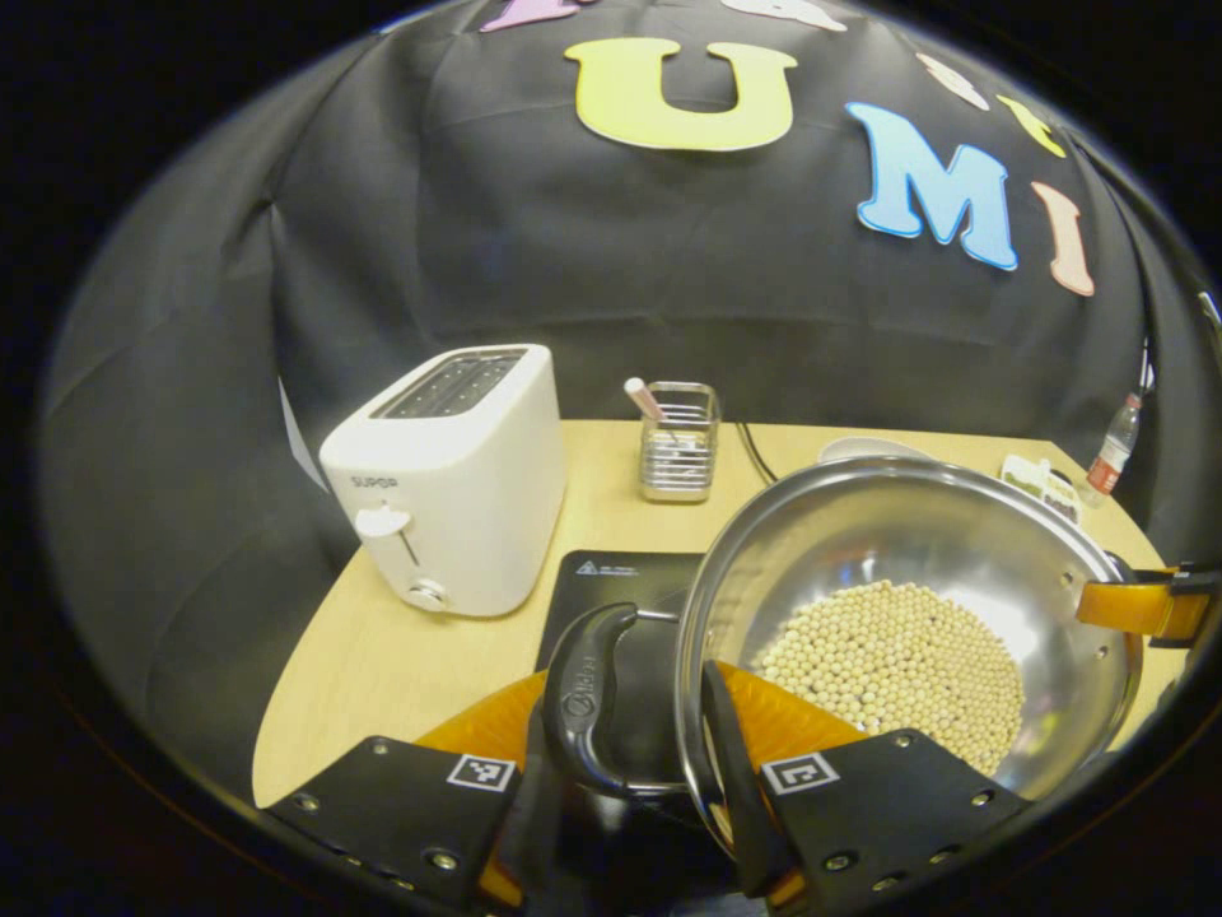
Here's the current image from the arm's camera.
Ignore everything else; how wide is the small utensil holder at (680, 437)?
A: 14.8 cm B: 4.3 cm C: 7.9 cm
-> C: 7.9 cm
